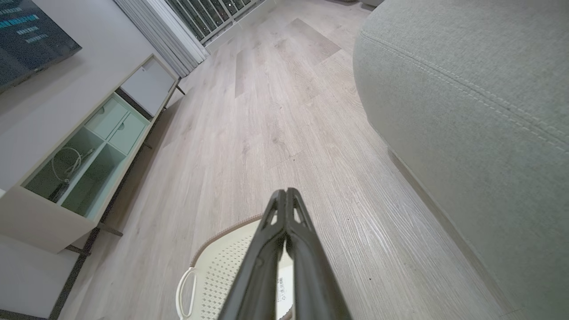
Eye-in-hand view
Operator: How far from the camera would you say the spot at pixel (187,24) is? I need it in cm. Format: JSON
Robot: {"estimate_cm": 348.8}
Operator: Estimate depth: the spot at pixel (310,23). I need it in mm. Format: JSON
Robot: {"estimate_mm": 1855}
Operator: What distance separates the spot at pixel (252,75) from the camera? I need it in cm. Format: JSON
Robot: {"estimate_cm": 178.9}
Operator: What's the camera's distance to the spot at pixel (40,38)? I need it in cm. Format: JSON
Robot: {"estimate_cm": 149.9}
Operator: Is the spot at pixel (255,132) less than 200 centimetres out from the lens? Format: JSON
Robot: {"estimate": true}
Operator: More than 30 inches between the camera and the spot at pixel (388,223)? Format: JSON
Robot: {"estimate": false}
